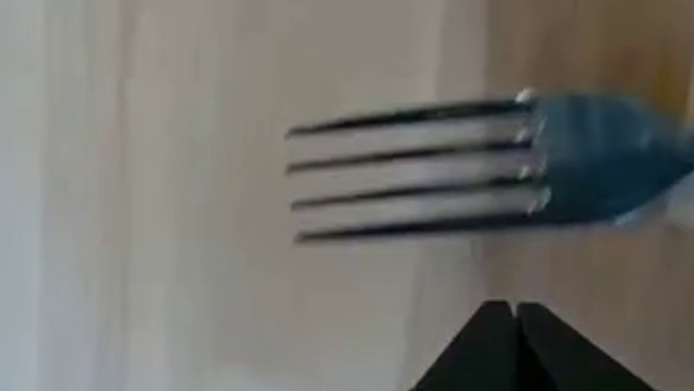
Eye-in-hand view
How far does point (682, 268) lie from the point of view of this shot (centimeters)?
~11.3 centimeters
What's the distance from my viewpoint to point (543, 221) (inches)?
~4.8 inches
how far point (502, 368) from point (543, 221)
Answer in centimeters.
~4.9 centimeters
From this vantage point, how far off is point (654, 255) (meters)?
~0.114 meters
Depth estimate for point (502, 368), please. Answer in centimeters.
~7.8 centimeters
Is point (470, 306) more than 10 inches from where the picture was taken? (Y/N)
N
